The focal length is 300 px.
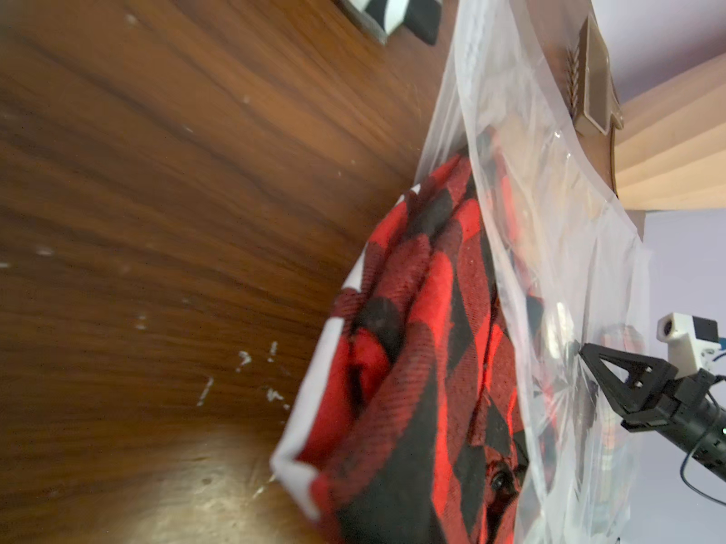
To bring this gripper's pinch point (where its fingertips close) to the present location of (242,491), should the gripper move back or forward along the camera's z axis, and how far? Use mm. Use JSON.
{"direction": "forward", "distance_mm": 21}

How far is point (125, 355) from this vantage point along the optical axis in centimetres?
9.4

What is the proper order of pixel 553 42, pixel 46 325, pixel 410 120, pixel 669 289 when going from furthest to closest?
pixel 669 289
pixel 553 42
pixel 410 120
pixel 46 325

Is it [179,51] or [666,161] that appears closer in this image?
[179,51]

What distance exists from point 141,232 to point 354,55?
0.117 meters

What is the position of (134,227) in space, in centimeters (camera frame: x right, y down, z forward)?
(-6.7, -1.2, 9.6)

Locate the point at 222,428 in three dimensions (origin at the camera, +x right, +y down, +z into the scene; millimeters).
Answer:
(-49, 52, 110)

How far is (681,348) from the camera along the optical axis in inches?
12.38

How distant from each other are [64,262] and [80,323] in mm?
16

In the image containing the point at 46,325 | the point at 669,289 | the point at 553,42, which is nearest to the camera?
the point at 46,325

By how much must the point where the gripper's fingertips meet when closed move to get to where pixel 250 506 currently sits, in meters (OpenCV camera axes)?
(-0.049, 0.030, 0.023)

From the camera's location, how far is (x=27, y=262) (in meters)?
0.083

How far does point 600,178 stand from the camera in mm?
376

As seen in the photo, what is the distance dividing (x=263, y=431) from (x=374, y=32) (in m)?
0.177

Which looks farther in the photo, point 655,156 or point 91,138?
point 655,156

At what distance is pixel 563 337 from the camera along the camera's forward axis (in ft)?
1.008

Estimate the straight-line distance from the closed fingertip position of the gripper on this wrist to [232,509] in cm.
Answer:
6.4

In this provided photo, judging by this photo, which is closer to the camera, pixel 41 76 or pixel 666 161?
pixel 41 76

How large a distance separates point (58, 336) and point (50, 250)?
0.021 meters

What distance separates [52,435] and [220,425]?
4.2 centimetres

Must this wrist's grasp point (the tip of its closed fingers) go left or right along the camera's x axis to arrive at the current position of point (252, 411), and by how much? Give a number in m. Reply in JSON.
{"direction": "left", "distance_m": 0.048}

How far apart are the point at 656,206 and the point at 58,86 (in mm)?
614

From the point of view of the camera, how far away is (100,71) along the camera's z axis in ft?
0.300

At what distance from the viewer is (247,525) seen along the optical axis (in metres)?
0.116

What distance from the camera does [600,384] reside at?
1.086 ft

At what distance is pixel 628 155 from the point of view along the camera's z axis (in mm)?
402

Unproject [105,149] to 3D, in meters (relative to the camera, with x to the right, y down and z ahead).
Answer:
(-0.072, -0.032, 0.092)
